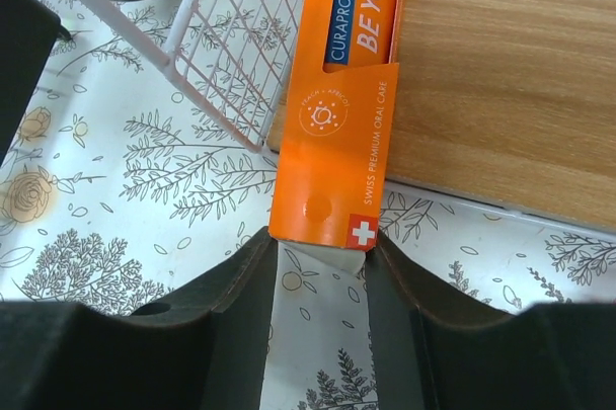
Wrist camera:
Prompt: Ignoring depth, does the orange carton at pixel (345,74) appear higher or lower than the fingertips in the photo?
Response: higher

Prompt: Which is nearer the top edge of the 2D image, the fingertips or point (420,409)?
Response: the fingertips

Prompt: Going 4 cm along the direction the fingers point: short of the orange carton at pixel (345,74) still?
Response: no

